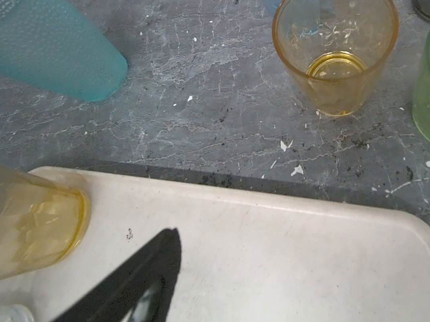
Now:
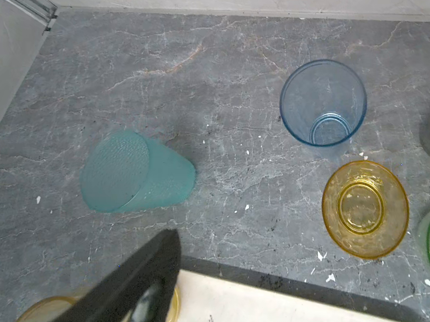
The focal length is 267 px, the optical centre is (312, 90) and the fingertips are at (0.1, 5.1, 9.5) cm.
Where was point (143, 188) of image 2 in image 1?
[7, 23]
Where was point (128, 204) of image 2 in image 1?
out of view
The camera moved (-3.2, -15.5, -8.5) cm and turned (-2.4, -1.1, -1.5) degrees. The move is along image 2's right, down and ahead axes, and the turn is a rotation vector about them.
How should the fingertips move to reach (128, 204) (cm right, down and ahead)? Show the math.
Match in image 1: out of view, so can't triangulate
Estimated depth ≈ 27.2 cm
Right of the camera ≈ -18.8 cm
Down from the camera ≈ 10.9 cm
Offset = (right, down, depth) − fingertips = (-18.8, 10.9, 27.2) − (0.1, 5.1, 9.5) = (-18.9, 5.8, 17.7) cm
Is that point where the fingertips would close? no
